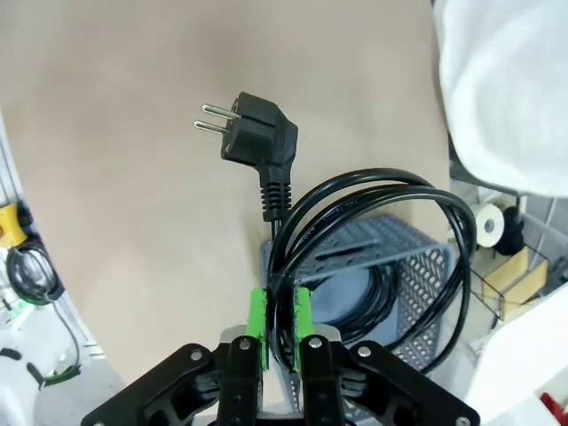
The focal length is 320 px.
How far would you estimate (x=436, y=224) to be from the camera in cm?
45.4

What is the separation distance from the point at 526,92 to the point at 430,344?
1.148 feet

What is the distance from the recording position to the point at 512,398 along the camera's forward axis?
2.710 ft

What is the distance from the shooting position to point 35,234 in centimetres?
49.3

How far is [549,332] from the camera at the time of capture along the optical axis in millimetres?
705

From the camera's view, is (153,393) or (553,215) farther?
(553,215)

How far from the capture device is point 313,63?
346 millimetres

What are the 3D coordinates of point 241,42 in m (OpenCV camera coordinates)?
(-0.048, -0.202, 0.325)

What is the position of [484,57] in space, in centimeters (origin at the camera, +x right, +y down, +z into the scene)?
(23.2, -18.8, 28.7)

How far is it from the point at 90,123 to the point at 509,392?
1.329 metres

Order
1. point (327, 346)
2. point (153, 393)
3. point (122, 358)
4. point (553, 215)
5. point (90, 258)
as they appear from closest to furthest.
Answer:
point (153, 393) → point (327, 346) → point (90, 258) → point (122, 358) → point (553, 215)

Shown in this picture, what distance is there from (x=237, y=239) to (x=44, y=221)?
0.279m

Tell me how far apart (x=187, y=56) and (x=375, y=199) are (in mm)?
294

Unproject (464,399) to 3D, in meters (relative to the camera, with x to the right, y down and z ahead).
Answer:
(0.526, 0.523, 0.725)

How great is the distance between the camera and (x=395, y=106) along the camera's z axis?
37.8cm

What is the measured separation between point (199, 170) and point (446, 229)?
37.7 centimetres

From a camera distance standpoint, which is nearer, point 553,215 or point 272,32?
point 272,32

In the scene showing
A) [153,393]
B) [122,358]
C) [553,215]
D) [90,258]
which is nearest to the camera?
[153,393]

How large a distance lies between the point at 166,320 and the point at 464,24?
0.574 metres

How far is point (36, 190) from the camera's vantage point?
1.126 feet

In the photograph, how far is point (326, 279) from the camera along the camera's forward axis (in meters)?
0.451

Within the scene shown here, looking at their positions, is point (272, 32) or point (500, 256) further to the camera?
point (500, 256)

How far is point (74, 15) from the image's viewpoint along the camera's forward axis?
0.893 ft
